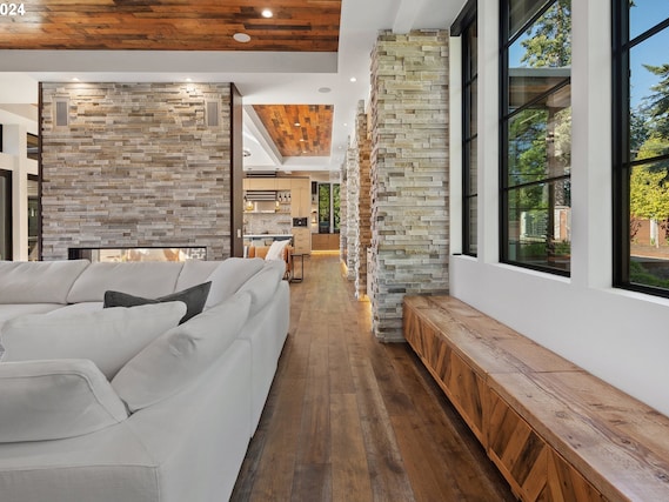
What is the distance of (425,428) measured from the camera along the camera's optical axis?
2.22 m

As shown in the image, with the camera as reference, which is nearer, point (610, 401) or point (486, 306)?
point (610, 401)

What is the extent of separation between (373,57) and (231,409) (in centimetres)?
374

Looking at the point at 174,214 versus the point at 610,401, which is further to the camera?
the point at 174,214

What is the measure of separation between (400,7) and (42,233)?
5166mm

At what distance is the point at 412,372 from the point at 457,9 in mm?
3054

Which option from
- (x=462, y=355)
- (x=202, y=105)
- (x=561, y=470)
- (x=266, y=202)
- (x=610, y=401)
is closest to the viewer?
(x=561, y=470)

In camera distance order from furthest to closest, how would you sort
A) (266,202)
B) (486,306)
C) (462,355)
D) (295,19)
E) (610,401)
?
(266,202), (295,19), (486,306), (462,355), (610,401)

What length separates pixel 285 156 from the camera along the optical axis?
12.1 metres

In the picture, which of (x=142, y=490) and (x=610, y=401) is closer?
(x=142, y=490)

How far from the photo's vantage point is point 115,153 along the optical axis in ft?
18.1

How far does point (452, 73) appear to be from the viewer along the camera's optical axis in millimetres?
3820

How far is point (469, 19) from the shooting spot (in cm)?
354

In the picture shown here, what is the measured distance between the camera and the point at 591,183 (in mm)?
1860

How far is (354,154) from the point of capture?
7.43m

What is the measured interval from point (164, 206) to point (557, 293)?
4.91 metres

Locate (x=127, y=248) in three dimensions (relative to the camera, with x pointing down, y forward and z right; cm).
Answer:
(-3, 559, -274)

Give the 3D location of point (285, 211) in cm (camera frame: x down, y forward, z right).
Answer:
(-135, 1414, -167)

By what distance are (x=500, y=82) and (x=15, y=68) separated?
560 centimetres

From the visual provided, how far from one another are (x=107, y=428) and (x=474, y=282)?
9.12ft

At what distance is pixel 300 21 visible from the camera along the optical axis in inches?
171

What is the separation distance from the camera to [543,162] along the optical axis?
8.17ft

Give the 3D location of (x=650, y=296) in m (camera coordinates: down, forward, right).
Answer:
(0.18, 1.60, 1.25)
